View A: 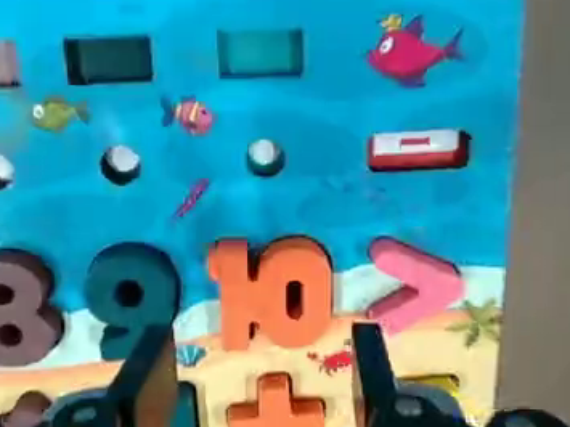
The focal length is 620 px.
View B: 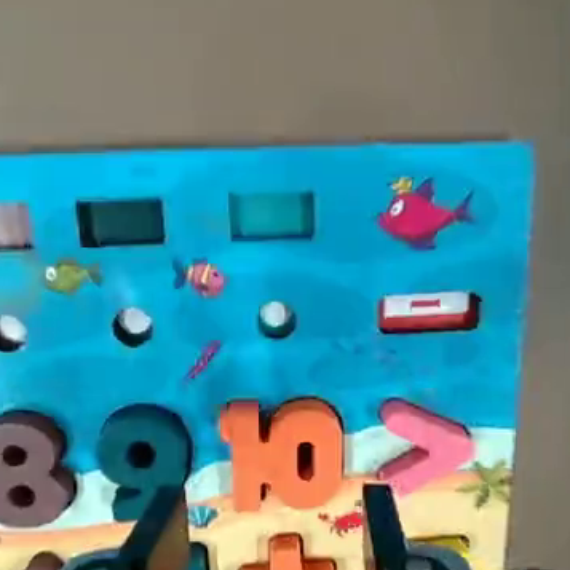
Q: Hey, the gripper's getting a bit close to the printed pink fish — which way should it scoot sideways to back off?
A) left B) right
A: A
